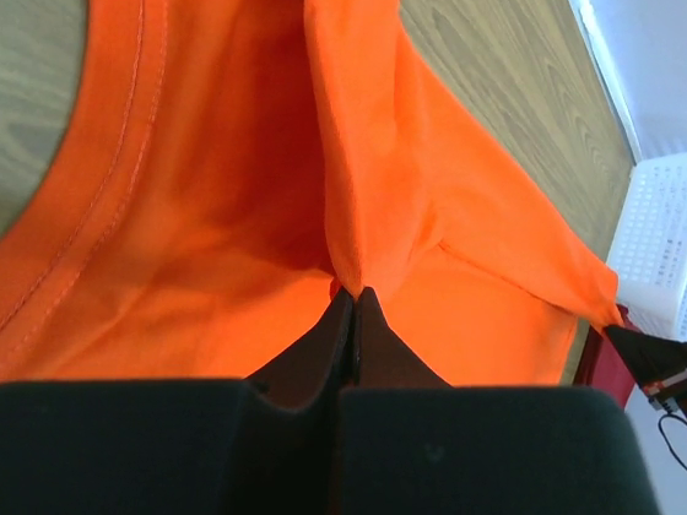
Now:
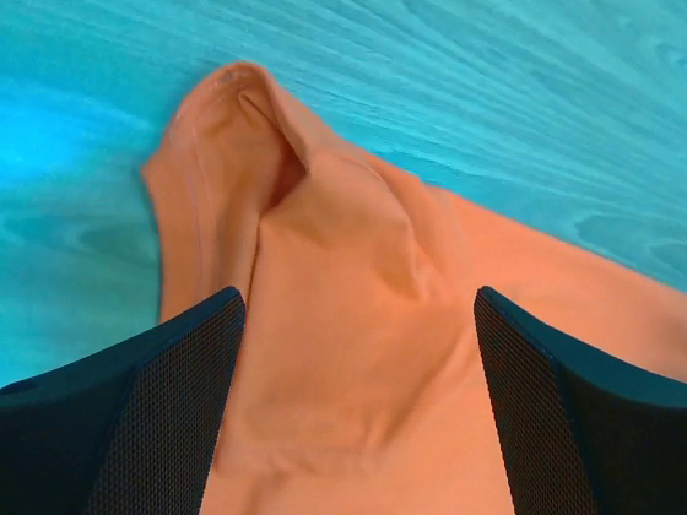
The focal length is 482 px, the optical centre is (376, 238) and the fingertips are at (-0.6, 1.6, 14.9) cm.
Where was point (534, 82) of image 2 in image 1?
[502, 122]
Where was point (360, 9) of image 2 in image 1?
[402, 10]
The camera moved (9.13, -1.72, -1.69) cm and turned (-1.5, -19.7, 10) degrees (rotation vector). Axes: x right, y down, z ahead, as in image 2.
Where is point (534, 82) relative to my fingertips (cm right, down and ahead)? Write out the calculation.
Same point in image 1: (502, 122)
Lens distortion: small
Corrected for the turn = (502, 122) rotated by (1.5, 19.7, -10) degrees = (677, 49)
Parallax in x = 677 - 534 = 143 px
Pixels from centre = 677 - 376 = 301 px
Depth = (focal length * move right - pixels from centre * move ahead) / parallax = (482 * 9.13 - 301 * (-1.69)) / 143 = (4400.66 - (-508.69)) / 143 = 4909.35 / 143 = 34.3 cm
Right of the camera = (x - centre x) * depth / focal length = (534 - 376) * 34.3 / 482 = 11.2 cm
Down from the camera = (y - centre y) * depth / focal length = (82 - 238) * 34.3 / 482 = -11.1 cm
From the fingertips = (right, down, depth) - fingertips = (11.2, -11.1, 34.3) - (-0.6, 1.6, 14.9) = (11.8, -12.7, 19.4) cm
Between the fingers? no
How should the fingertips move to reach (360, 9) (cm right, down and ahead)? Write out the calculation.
Same point in image 1: (402, 10)
Lens distortion: small
Corrected for the turn = (402, 10) rotated by (1.5, 19.7, -10) degrees = (533, -38)
Parallax in x = 533 - 360 = 173 px
Pixels from centre = 533 - 376 = 157 px
Depth = (focal length * move right - pixels from centre * move ahead) / parallax = (482 * 9.13 - 157 * (-1.69)) / 173 = (4400.66 - (-265.33)) / 173 = 4665.99 / 173 = 27.0 cm
Right of the camera = (x - centre x) * depth / focal length = (360 - 376) * 27.0 / 482 = -0.9 cm
Down from the camera = (y - centre y) * depth / focal length = (9 - 238) * 27.0 / 482 = -12.8 cm
From the fingertips = (right, down, depth) - fingertips = (-0.9, -12.8, 27.0) - (-0.6, 1.6, 14.9) = (-0.3, -14.4, 12.1) cm
Between the fingers? no
